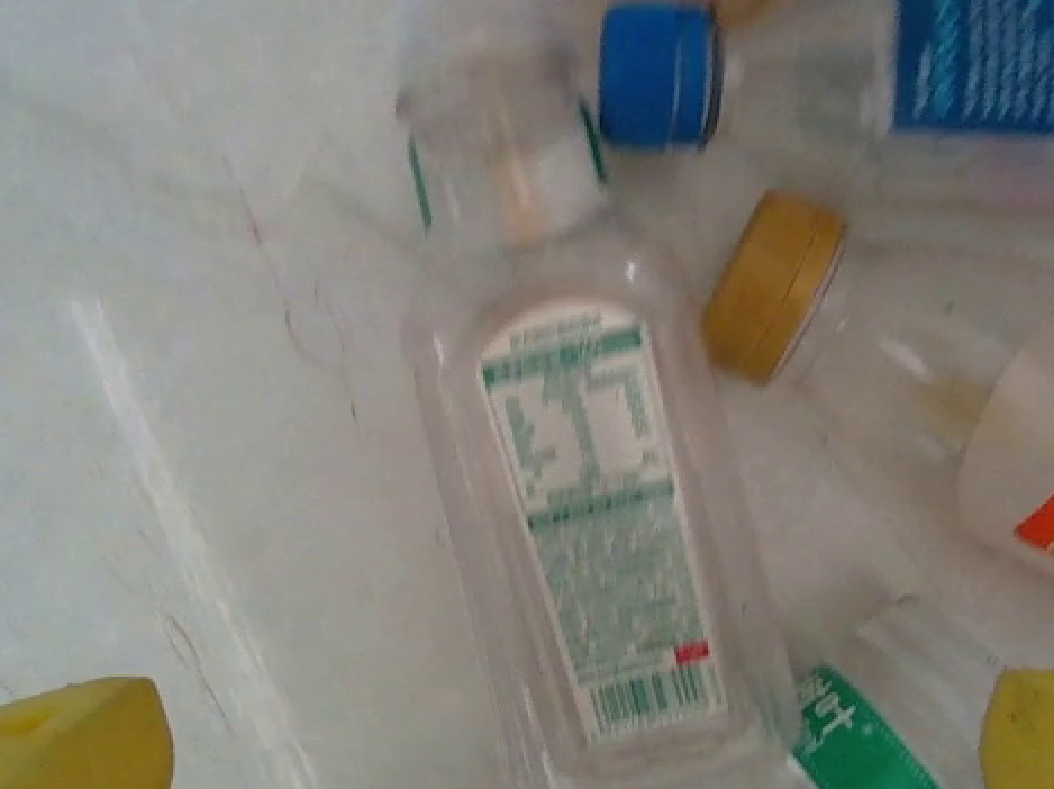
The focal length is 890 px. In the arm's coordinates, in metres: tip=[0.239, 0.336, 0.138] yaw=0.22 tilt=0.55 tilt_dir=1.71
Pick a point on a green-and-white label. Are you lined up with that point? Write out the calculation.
Green-and-white label: pixel (583, 547)
Where the gripper would land: (555, 620)
Error right in the image: about 0.005 m
Error up in the image: about 0.013 m
Image right, in the arm's axes = (cos(yaw), sin(yaw)) = (cos(0.22), sin(0.22)) = (0.976, 0.218)
Image up, in the arm's axes = (-sin(yaw), cos(yaw)) = (-0.218, 0.976)
Move = error right * image right + error up * image up = 0.005 * (0.976, 0.218) + 0.013 * (-0.218, 0.976) = (0.002, 0.014) m
Goal = tip + move = (0.239, 0.336) + (0.002, 0.014) = (0.241, 0.350) m
Length of the move = sqrt(0.002^2 + 0.014^2) = 0.014 m
Lined up (within 0.02 m)? 0.014 < 0.02, so yes
